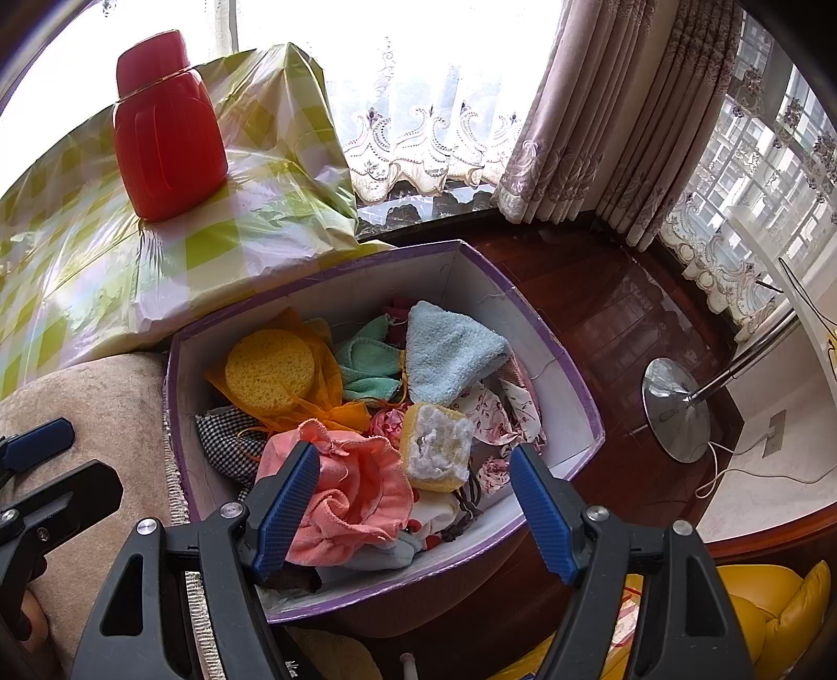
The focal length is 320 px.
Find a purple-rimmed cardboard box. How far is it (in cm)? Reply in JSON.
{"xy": [586, 413], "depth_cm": 23.7}
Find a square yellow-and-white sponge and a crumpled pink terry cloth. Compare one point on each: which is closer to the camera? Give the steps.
Square yellow-and-white sponge: pixel (440, 448), depth ≈ 22.9 cm
Crumpled pink terry cloth: pixel (344, 491), depth ≈ 17.0 cm
Comparison: 17.0 < 22.9
Closer: crumpled pink terry cloth
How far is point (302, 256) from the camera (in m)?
0.244
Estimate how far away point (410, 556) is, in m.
0.192
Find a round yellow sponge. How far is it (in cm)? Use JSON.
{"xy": [270, 371], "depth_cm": 24.7}
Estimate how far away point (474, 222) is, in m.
1.242
